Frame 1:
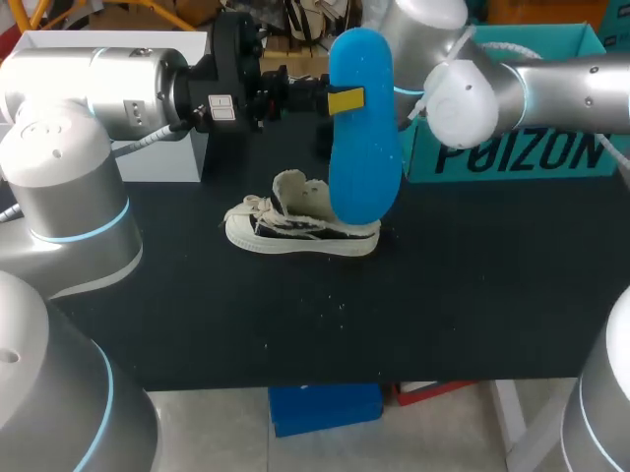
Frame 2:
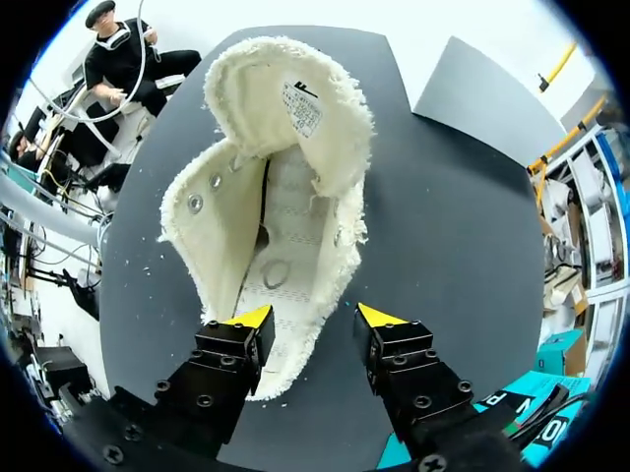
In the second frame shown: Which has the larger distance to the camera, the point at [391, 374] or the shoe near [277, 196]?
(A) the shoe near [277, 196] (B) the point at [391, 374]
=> (A) the shoe near [277, 196]
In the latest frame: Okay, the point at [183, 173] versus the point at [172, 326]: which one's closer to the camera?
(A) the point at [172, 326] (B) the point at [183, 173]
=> (B) the point at [183, 173]
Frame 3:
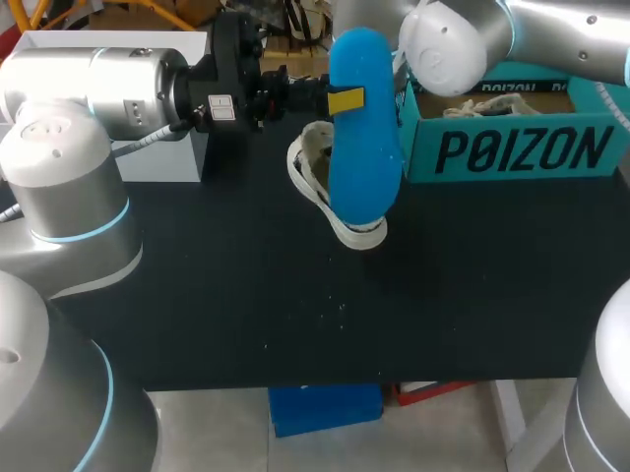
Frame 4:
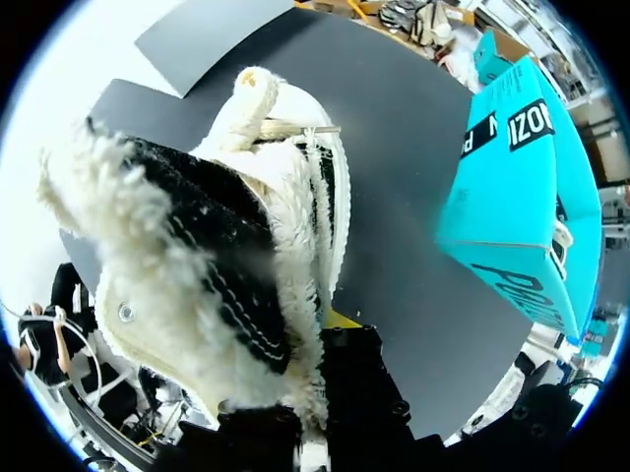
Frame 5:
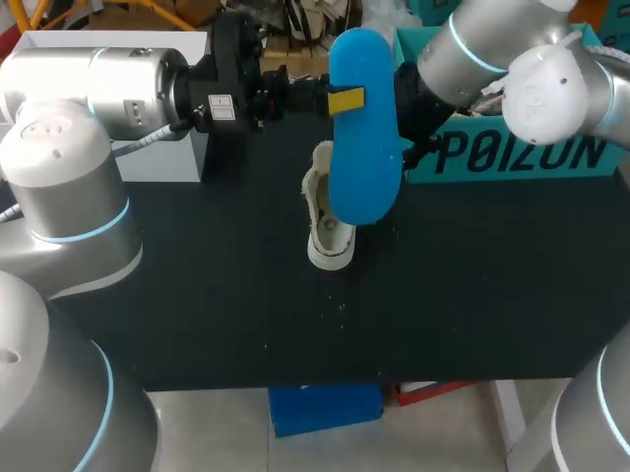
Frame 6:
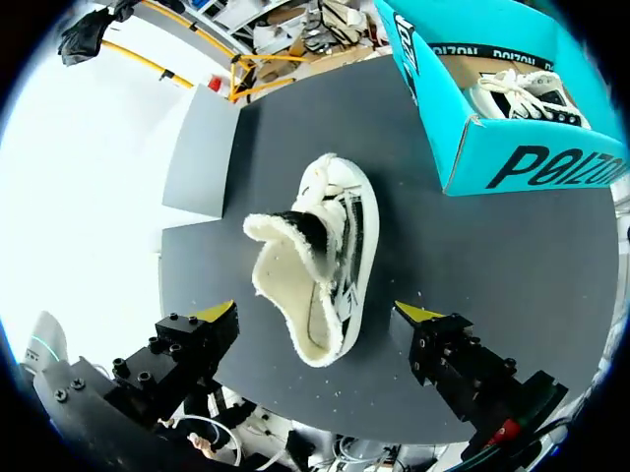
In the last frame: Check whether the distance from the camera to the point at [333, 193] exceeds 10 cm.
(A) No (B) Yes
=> (B) Yes
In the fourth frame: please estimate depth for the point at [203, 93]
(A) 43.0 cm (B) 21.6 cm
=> (B) 21.6 cm
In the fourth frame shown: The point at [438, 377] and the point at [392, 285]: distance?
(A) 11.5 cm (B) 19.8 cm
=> (B) 19.8 cm
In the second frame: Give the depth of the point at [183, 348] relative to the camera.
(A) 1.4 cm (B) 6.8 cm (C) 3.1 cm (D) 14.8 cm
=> (D) 14.8 cm
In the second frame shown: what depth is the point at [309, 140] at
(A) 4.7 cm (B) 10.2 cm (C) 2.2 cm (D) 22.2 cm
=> (B) 10.2 cm
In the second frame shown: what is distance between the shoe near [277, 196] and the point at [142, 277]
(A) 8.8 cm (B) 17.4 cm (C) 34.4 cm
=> (B) 17.4 cm
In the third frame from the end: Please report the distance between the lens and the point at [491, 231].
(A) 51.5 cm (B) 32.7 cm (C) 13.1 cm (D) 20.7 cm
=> (C) 13.1 cm
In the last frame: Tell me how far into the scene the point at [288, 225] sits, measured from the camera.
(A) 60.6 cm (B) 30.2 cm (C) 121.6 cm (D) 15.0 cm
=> (D) 15.0 cm
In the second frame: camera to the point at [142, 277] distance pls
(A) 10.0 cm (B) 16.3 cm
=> (B) 16.3 cm
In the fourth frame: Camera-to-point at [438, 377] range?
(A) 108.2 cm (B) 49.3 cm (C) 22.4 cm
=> (C) 22.4 cm
